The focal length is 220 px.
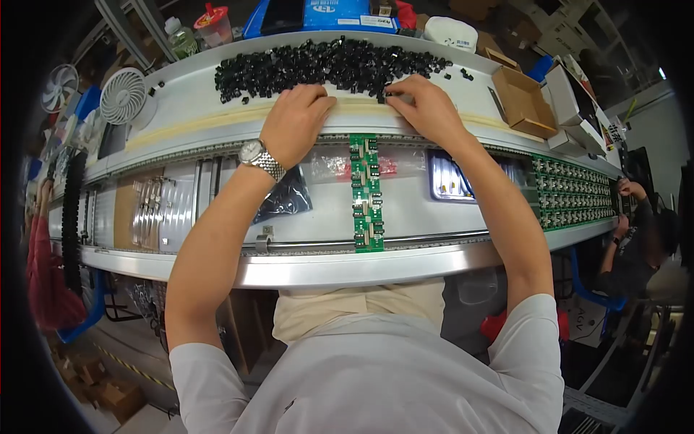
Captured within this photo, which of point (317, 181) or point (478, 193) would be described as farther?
point (317, 181)

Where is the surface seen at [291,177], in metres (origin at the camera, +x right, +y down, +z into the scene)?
(-0.128, -0.074, 0.413)

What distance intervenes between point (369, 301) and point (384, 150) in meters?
0.325

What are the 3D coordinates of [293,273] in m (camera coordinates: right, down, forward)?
(-0.090, 0.081, 0.297)

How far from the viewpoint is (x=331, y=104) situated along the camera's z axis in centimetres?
30.2

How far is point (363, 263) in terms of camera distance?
309mm

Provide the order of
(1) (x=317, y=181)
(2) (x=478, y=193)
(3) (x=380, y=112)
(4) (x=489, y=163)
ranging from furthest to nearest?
(1) (x=317, y=181)
(3) (x=380, y=112)
(2) (x=478, y=193)
(4) (x=489, y=163)

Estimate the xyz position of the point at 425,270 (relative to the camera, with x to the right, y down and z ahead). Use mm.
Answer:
(102, 83, 317)

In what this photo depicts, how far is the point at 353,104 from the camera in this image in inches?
13.14

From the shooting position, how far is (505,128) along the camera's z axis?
0.372m

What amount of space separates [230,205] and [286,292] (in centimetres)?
30.1

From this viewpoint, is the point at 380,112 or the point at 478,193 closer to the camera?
the point at 478,193

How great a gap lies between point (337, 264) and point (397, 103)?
264 millimetres

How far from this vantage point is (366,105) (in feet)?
1.104

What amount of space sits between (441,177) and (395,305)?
304 millimetres

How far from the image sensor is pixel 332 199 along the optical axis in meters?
0.430

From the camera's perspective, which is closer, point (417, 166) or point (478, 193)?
point (478, 193)

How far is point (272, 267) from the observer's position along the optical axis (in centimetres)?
29.3

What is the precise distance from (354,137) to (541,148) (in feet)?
1.482

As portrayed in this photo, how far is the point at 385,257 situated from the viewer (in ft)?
1.036

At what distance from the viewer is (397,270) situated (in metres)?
0.313

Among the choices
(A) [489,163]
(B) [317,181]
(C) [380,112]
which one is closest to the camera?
(A) [489,163]

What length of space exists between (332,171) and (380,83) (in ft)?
0.610
